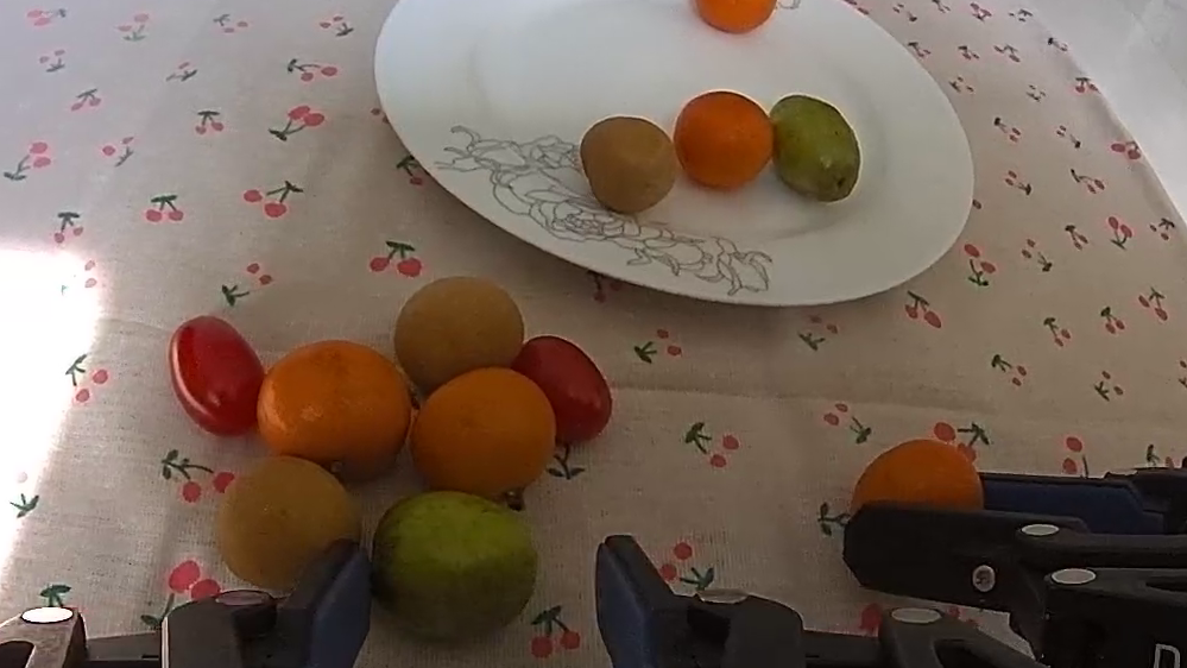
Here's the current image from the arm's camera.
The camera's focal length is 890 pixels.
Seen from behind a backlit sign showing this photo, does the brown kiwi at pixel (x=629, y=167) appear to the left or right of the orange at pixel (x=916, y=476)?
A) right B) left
A)
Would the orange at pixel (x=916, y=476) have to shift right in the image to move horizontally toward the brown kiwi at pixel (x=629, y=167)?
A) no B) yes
A)
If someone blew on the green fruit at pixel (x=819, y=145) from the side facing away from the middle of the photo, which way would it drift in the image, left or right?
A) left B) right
A)
